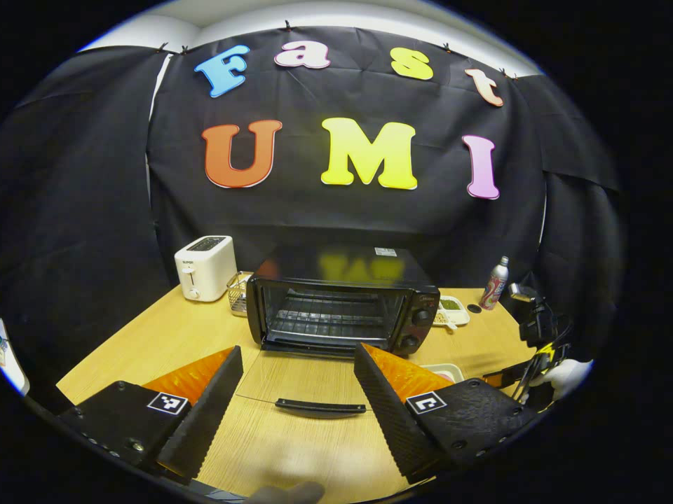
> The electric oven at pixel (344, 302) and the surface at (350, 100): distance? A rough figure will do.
Roughly 73 centimeters in a straight line.
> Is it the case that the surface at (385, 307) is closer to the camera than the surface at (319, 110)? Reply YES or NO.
YES
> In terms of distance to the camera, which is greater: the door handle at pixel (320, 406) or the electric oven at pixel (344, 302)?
the electric oven
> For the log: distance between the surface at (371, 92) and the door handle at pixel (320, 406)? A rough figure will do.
98 centimeters or so.
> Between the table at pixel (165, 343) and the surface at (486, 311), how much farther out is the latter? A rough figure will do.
My estimate is 19 centimeters.
